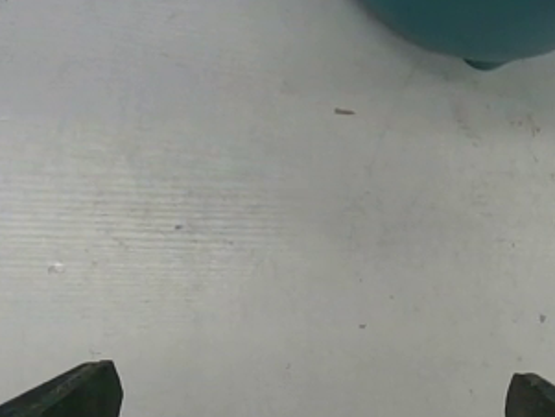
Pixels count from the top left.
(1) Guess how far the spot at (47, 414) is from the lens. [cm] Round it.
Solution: 12 centimetres.
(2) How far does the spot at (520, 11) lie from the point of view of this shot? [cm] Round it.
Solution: 36 centimetres.
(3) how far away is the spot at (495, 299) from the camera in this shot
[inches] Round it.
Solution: 18 inches.
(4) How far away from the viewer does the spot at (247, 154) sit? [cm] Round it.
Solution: 44 centimetres.
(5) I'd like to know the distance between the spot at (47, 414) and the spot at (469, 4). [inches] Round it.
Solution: 12 inches.
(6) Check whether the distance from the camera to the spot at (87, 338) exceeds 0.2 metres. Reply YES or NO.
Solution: YES.
